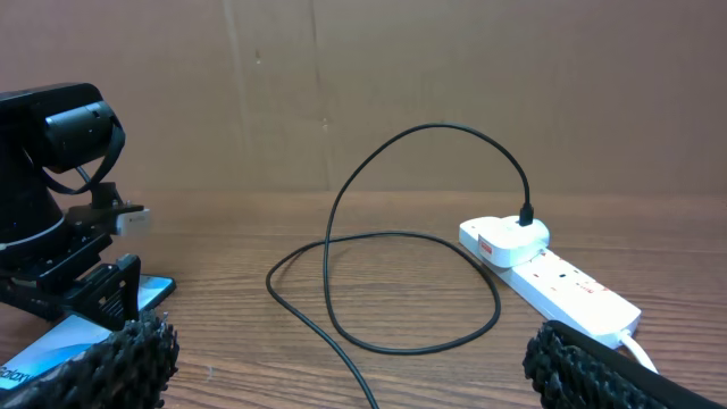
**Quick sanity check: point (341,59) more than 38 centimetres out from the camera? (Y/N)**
Y

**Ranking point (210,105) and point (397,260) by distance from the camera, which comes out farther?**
Point (210,105)

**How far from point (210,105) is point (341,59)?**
About 24.4 centimetres

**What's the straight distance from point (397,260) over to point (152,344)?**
About 37.6 centimetres

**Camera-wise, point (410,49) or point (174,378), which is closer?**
Point (174,378)

